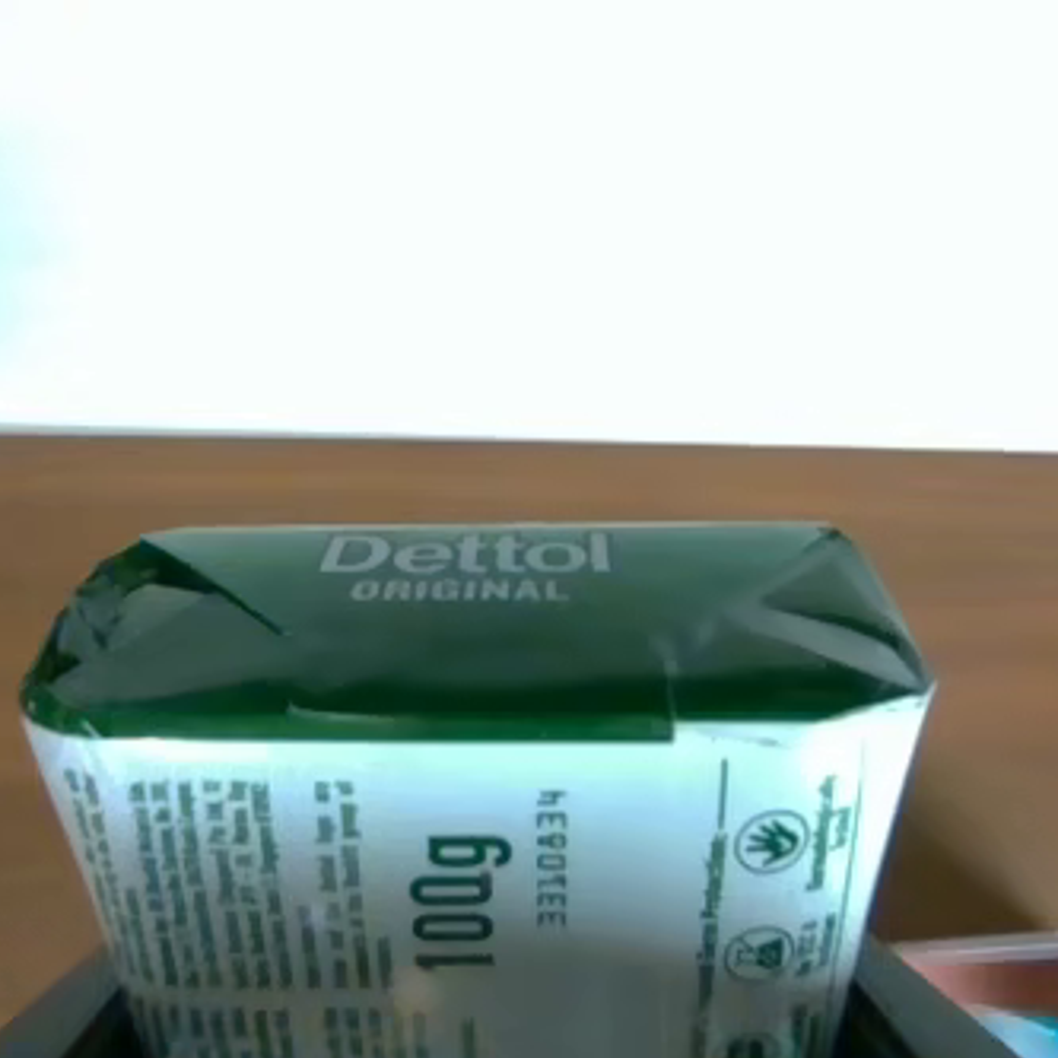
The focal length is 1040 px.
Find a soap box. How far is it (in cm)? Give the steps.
Pixel: (478, 767)
Edge pixels: (68, 834), (888, 834)
Apparent size = 888 - 68 = 820 px
Actual size ~ 5.2 cm
Distance = focal length * actual size / apparent size = 1040 * 5.2 / 820 = 6.6 cm
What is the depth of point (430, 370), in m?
0.428
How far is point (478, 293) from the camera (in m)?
0.382
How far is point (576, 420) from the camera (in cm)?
47.5
